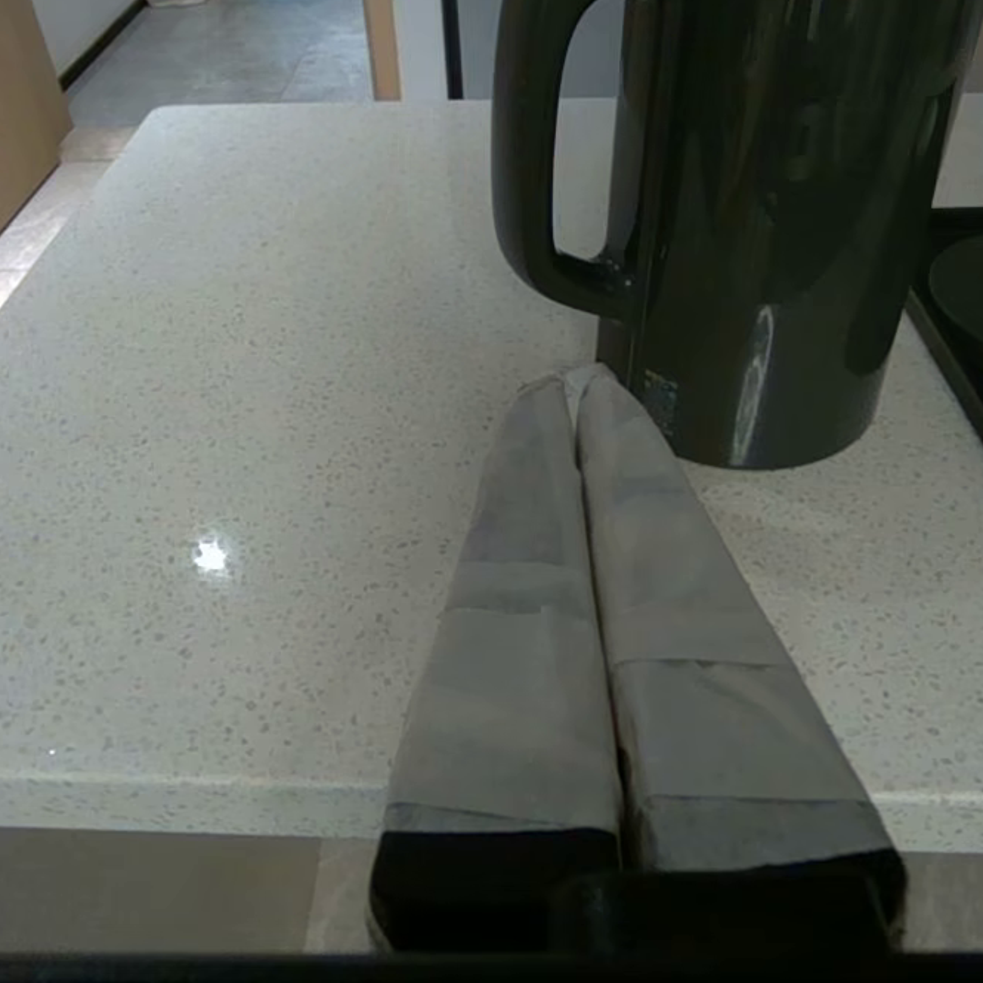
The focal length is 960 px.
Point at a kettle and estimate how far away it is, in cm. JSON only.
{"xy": [800, 16], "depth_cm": 31.7}
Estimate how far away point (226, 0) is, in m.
3.096
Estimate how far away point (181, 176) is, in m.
0.687
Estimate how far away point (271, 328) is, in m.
0.542
